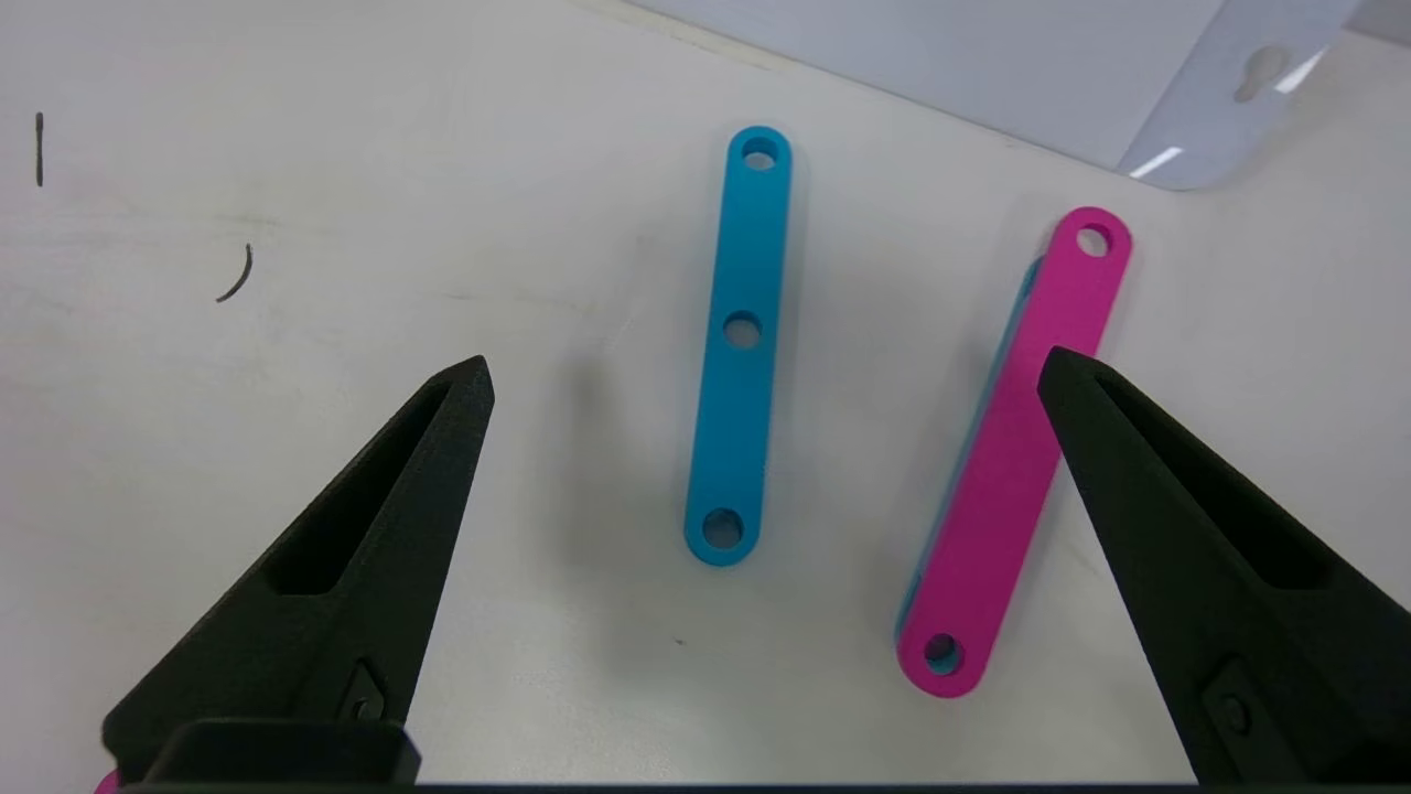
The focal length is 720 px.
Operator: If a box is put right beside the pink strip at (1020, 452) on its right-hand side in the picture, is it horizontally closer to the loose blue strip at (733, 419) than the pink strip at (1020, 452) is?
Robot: no
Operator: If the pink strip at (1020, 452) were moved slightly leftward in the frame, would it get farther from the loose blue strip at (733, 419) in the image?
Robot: no
